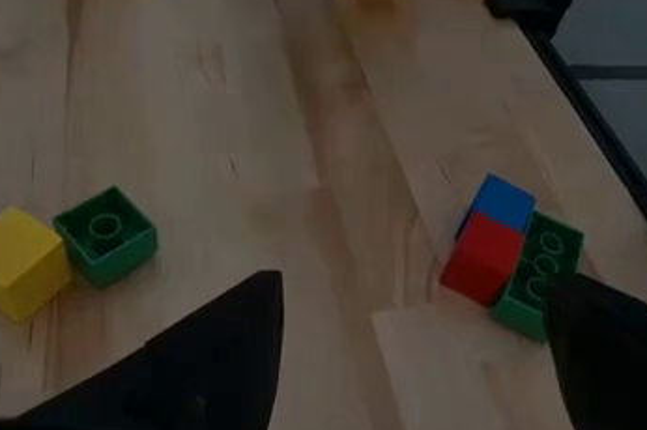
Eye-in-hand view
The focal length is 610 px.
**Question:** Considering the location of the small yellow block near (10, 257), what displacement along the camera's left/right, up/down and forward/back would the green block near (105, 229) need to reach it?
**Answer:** left: 1.0 inches, then down: 0.4 inches, then back: 1.3 inches

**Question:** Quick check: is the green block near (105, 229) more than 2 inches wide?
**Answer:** no

